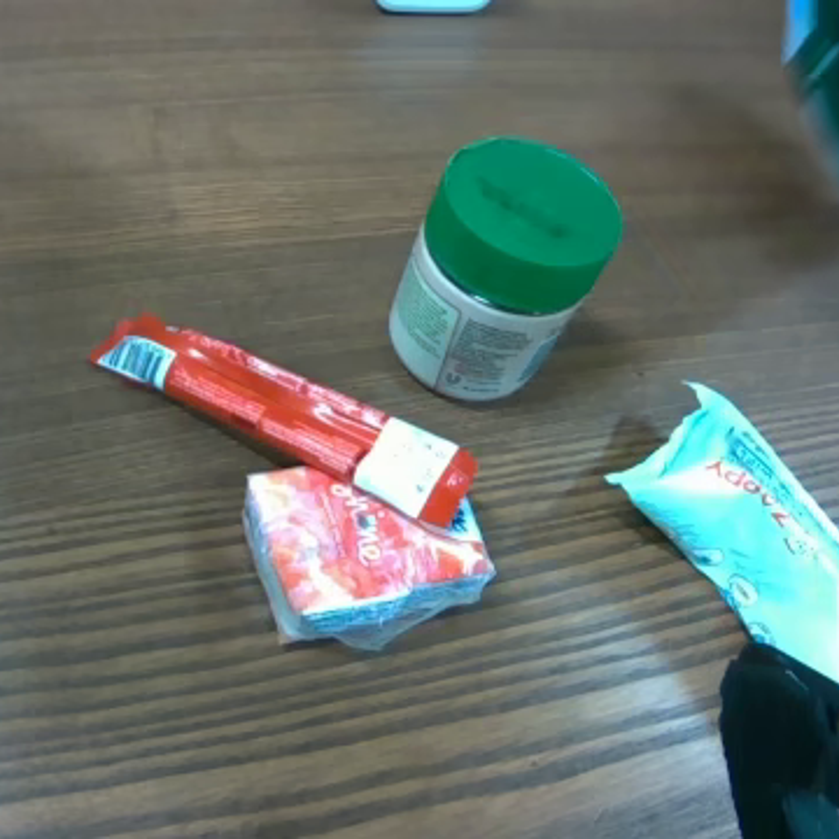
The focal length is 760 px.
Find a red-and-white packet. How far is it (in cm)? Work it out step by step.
Location: (367, 446)
Edges: (268, 444), (301, 377)
Apparent size = √((301 - 268)² + (444 - 377)²) = 75 px
True size ≈ 2.6 cm
Distance from the camera = focal length × true size / apparent size = 760 × 2.6 / 75 = 26.3 cm
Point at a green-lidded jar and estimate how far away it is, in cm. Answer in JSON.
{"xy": [523, 231], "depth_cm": 25.4}
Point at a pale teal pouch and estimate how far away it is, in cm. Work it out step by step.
Location: (812, 595)
Edges: (733, 605), (826, 517)
Apparent size = √((826 - 733)² + (605 - 517)²) = 128 px
True size ≈ 4.7 cm
Distance from the camera = focal length × true size / apparent size = 760 × 4.7 / 128 = 27.9 cm
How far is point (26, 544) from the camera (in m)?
0.25
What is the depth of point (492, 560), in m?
0.28
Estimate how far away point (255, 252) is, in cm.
34.1
